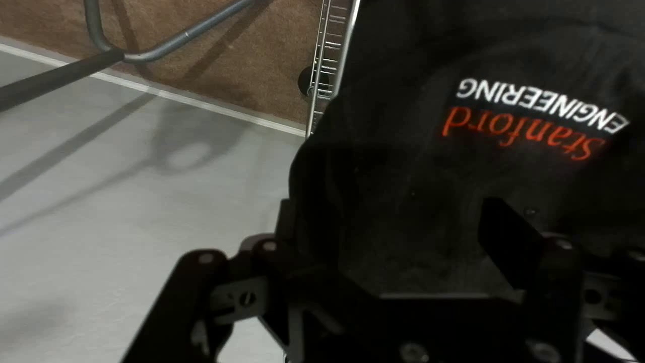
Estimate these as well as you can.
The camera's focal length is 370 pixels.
Q1. Tell me the distance from the viewpoint to the black cap at (403, 126). In cm, please.
A1. 14.6

Q2. what depth is pixel (35, 341) at
In cm, please.
A2. 37.8

Q3. Estimate the camera's range to pixel (66, 237). In cm, please.
A3. 50.7

Q4. What is the depth value of pixel (57, 124) in cm?
A4. 76.1

Q5. Pixel (326, 43) to pixel (44, 22), how far in cm?
A5. 80.7

Q6. quick q: pixel (162, 72) under 300 centimeters from the cam? (Y/N)
A6. Y.

Q7. If I'm looking through this camera, how far away is pixel (307, 29) in cm?
A7. 108.9

